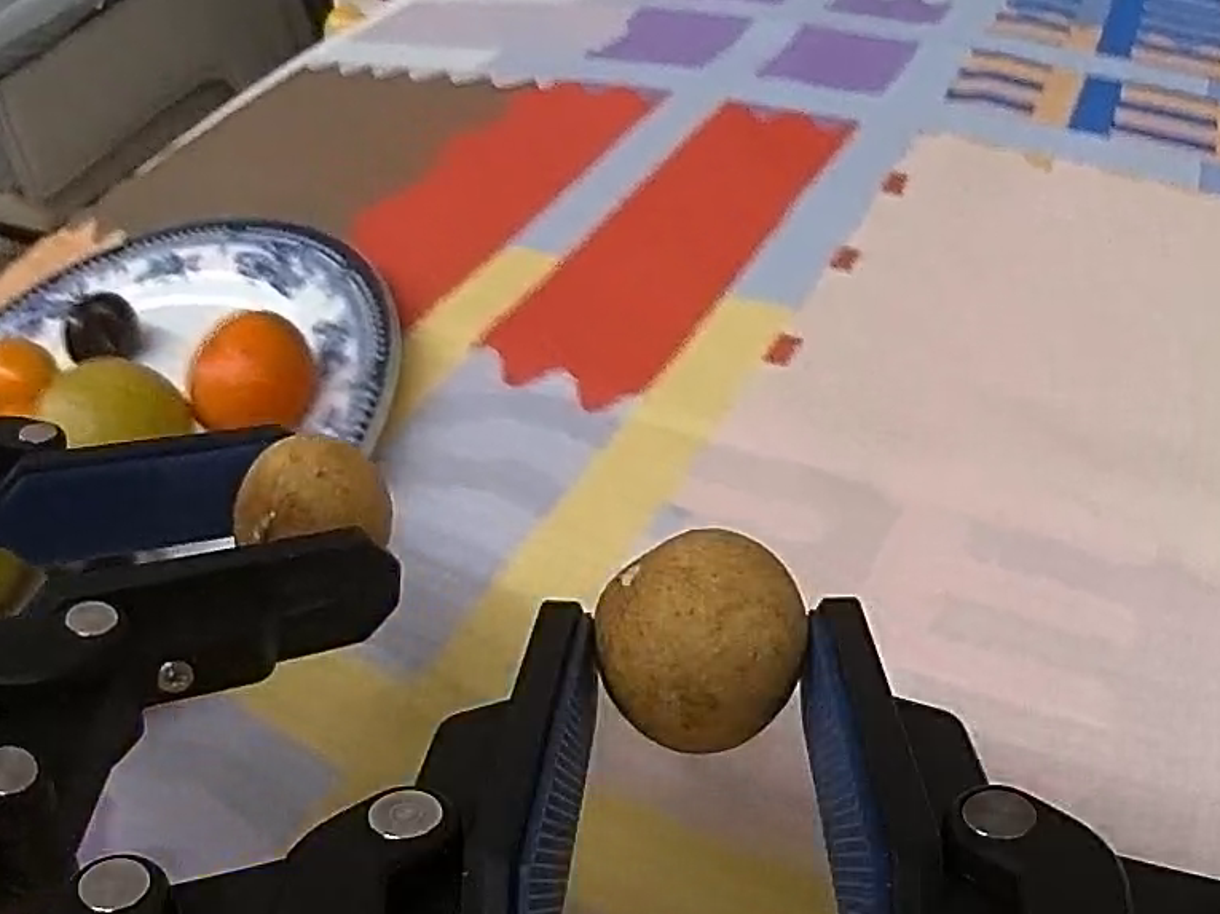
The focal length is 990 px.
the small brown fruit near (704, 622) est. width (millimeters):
25
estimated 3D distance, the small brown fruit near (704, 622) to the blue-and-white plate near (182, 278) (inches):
12
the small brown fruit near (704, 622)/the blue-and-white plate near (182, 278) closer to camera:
small brown fruit
